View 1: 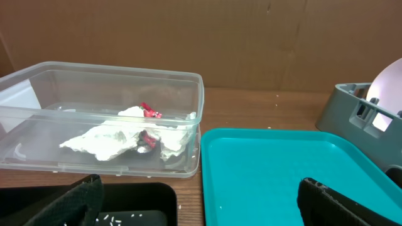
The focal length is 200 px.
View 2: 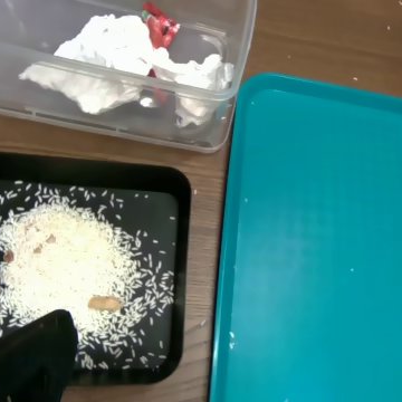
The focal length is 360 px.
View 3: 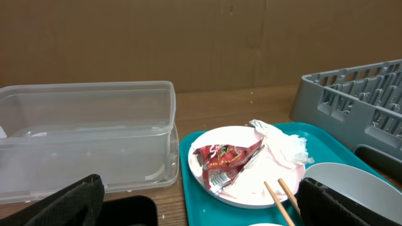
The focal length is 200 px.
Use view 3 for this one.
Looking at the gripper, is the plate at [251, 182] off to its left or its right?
right
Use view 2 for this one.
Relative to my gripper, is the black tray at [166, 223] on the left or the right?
left
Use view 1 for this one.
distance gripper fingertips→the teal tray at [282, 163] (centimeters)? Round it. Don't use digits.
thirty centimetres
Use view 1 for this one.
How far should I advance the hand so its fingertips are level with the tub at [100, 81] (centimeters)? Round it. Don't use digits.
thirty-three centimetres
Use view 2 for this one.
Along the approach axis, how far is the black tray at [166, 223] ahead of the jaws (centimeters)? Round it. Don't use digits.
twenty-four centimetres
